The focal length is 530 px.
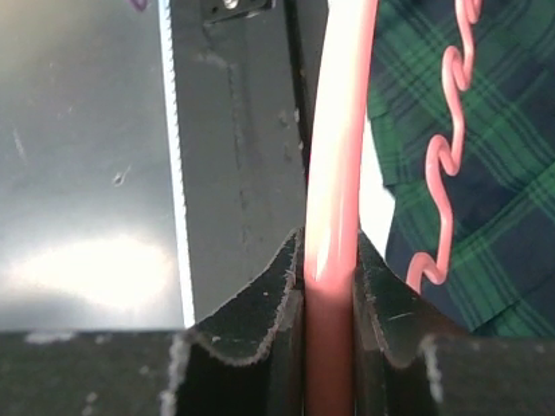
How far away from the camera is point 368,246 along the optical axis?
0.12m

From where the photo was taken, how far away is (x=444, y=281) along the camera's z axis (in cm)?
35.6

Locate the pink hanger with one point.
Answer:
(335, 121)

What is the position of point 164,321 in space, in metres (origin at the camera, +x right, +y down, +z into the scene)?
(-0.101, 0.102, 0.496)

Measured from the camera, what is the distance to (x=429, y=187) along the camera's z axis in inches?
14.24

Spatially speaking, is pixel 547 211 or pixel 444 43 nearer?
pixel 547 211

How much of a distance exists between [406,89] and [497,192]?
10.1 cm

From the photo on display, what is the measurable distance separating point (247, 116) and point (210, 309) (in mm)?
175

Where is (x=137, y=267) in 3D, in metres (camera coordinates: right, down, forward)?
(-0.129, 0.055, 0.512)

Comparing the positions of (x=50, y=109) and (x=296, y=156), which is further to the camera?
(x=50, y=109)

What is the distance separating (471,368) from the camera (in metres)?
0.03

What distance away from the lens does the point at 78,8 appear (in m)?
0.57

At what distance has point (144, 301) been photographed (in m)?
0.51

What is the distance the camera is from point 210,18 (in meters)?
0.49

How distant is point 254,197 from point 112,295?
17.2 centimetres

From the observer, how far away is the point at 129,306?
512mm

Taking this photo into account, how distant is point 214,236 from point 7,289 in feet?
0.81

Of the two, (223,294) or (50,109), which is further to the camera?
(50,109)
